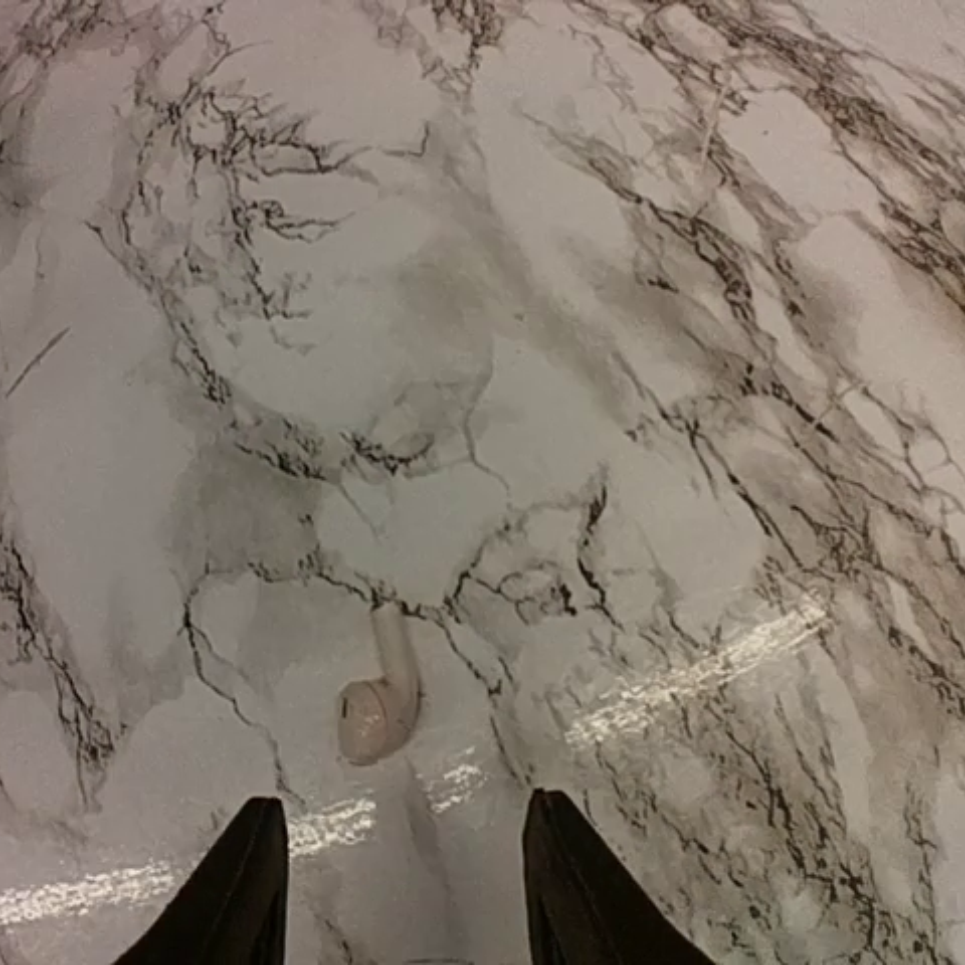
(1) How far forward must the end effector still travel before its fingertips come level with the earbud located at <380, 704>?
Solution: The earbud located at <380, 704> is 45 millimeters ahead.
